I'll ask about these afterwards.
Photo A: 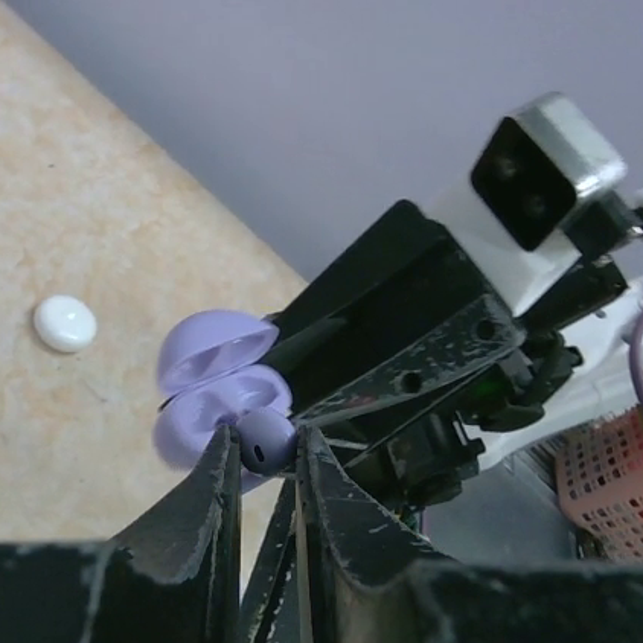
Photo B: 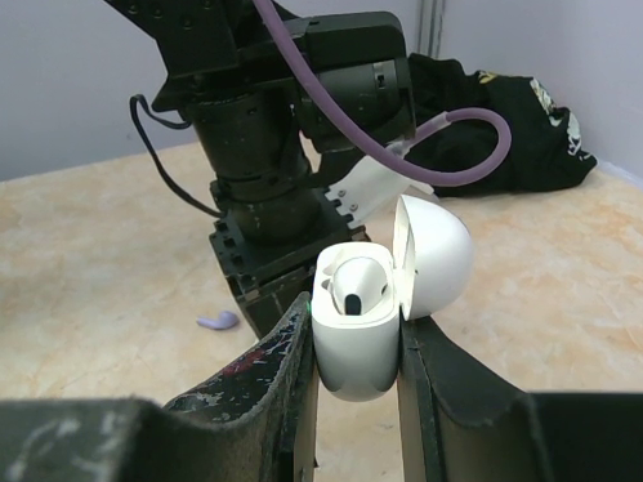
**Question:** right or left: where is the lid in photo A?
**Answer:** left

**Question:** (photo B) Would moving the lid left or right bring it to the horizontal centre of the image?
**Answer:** left

